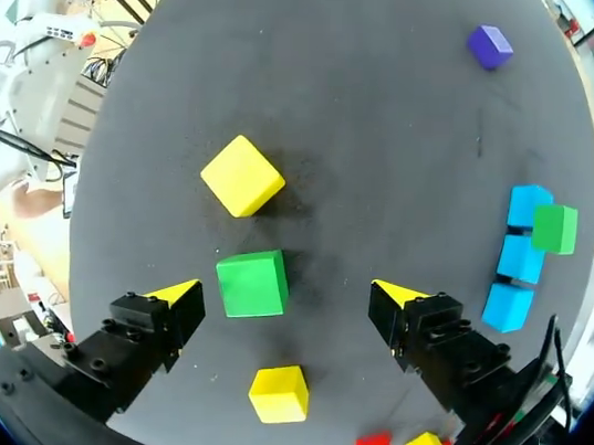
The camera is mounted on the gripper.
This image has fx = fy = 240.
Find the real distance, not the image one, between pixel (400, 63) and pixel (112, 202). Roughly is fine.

246 millimetres

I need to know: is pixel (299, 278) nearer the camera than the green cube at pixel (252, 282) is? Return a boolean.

False

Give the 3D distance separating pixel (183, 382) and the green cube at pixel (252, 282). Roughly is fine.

140 millimetres

